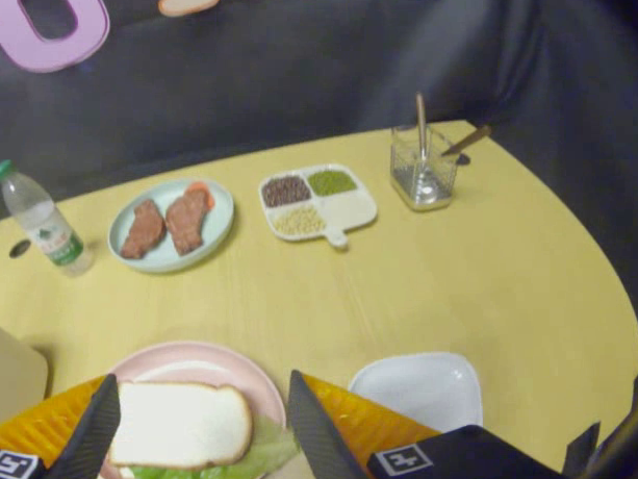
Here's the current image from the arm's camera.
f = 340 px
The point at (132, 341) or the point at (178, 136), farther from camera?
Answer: point at (178, 136)
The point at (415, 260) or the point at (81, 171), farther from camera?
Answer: point at (81, 171)
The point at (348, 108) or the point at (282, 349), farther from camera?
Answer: point at (348, 108)
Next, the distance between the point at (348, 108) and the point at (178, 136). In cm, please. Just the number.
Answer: 40.1
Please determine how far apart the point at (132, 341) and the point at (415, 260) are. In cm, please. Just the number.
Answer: 37.9
